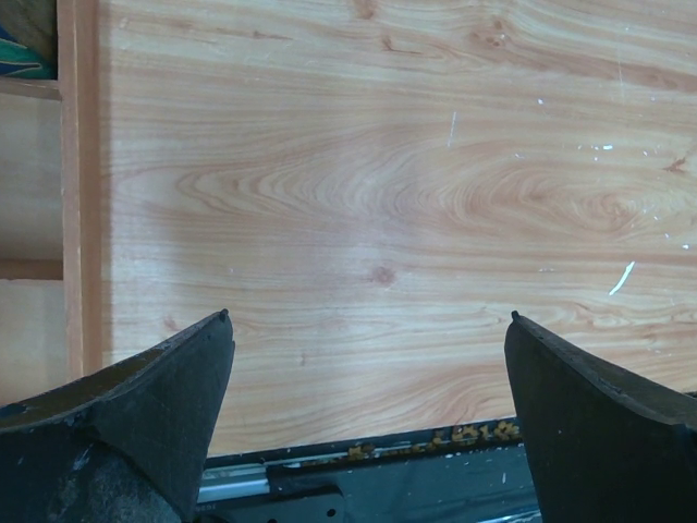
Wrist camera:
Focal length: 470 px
### depth of the spot at (x=313, y=438)
12.4 inches

### What depth does the camera see the spot at (x=333, y=474) at?
12.8 inches

### Work out how far the spot at (x=170, y=202) is from the spot at (x=313, y=438).
6.9 inches

### Measure the straight-line distance from the spot at (x=131, y=315) to the spot at (x=220, y=483).
4.9 inches

### Straight-line distance, the spot at (x=371, y=461) to the spot at (x=431, y=475)?
2.0 inches

### Guess how far the spot at (x=220, y=483) is from the lens.
12.0 inches

